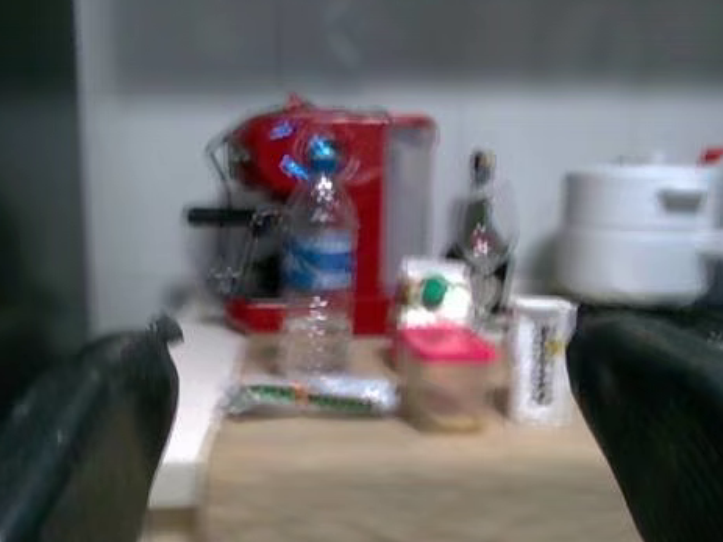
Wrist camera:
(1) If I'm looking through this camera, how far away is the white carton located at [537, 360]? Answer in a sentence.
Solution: From where the picture was taken, the white carton located at [537, 360] is about 0.500 metres away.
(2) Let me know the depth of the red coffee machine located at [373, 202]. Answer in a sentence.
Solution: The depth of the red coffee machine located at [373, 202] is 0.771 metres.
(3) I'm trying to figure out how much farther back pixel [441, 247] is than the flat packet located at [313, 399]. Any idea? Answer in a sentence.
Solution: The depth of pixel [441, 247] exceeds that of the flat packet located at [313, 399] by 0.510 metres.
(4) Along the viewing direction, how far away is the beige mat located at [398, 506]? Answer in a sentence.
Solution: The depth of the beige mat located at [398, 506] is 0.432 metres.
